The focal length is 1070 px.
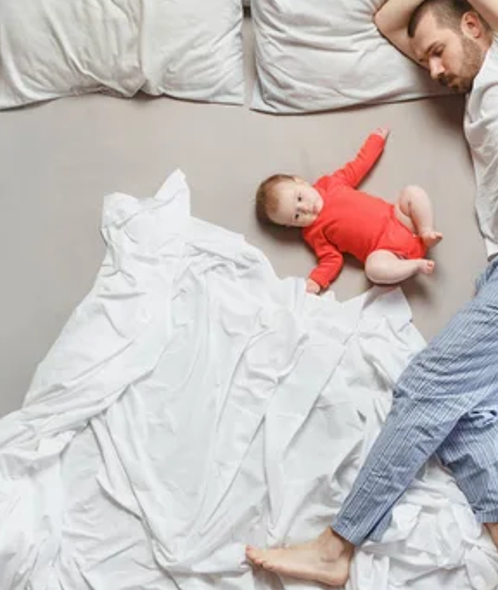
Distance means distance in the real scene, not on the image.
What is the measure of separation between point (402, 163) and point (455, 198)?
121mm

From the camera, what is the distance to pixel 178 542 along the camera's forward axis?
1763 millimetres

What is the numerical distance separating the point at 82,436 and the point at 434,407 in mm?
606

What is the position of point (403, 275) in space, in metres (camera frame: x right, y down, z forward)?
(0.28, -0.03, 1.91)

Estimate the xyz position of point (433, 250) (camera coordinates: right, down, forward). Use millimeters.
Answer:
(342, -83, 1982)

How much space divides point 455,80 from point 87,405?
90cm

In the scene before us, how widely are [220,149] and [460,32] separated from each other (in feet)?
1.63

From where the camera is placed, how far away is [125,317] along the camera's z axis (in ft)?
6.21

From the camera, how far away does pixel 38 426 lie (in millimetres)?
1820

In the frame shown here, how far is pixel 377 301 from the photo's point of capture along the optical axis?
1953 mm

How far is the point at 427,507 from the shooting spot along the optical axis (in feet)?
5.92

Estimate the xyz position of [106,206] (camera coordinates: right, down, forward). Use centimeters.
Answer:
(-26, -16, 198)

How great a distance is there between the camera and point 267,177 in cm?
202

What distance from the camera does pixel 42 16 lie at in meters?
1.99

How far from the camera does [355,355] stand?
1.90m

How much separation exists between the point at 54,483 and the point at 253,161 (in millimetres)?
702

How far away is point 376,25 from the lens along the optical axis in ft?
6.74

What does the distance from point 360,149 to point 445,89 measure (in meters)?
0.21
